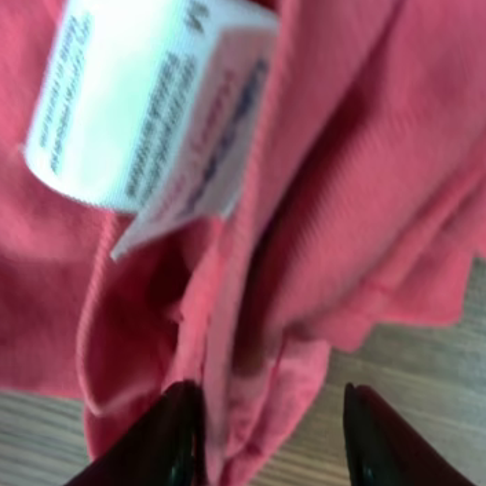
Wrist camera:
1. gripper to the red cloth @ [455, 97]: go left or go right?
Right.
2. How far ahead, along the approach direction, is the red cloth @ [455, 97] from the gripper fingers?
1 inch.
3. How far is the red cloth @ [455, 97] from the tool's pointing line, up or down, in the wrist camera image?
Up by 2 inches.
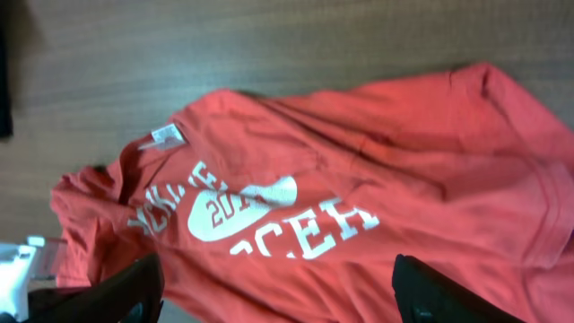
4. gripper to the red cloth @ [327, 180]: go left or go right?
Right.
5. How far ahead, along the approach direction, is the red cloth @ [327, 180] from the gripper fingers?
7 inches.
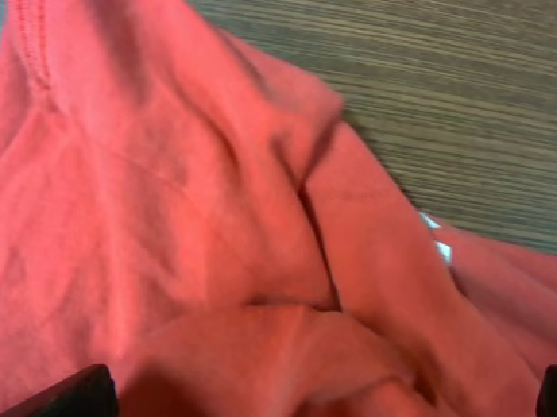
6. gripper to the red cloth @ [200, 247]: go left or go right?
Left.
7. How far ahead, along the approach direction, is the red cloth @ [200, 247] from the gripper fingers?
2 inches.
